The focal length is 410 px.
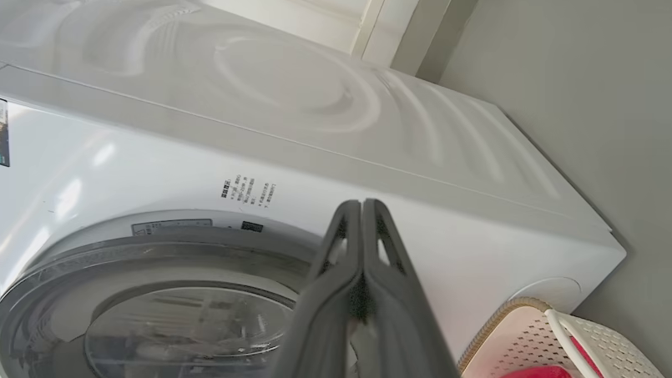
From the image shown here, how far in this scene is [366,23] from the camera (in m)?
1.126

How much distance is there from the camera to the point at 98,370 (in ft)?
1.770

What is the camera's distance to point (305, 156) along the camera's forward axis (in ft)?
1.320

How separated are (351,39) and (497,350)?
0.952 metres

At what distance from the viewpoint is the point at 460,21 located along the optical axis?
3.455 feet

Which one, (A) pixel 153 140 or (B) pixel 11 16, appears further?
(B) pixel 11 16

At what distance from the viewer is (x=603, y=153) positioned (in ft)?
1.831

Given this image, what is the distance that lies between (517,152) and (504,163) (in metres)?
0.071

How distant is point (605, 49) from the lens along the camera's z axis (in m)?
0.588

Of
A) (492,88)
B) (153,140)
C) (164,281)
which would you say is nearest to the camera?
(153,140)

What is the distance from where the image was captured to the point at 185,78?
0.443m

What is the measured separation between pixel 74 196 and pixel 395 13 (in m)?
1.027

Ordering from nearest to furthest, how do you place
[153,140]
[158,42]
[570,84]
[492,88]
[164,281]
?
1. [153,140]
2. [164,281]
3. [158,42]
4. [570,84]
5. [492,88]

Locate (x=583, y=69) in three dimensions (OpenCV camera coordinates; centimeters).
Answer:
(39.8, -19.0, 62.7)

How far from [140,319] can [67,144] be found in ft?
0.750

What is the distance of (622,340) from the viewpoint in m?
0.432

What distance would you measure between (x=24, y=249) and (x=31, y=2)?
0.286 m

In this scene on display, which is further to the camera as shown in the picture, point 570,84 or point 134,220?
point 570,84

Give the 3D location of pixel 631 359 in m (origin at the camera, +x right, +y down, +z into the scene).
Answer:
(0.288, 0.166, 0.402)

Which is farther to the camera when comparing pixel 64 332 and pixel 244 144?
pixel 64 332

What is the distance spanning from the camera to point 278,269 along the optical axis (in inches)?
15.66

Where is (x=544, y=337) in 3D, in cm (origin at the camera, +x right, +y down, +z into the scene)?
(25.4, 18.1, 50.9)

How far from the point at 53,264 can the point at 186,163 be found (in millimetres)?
153
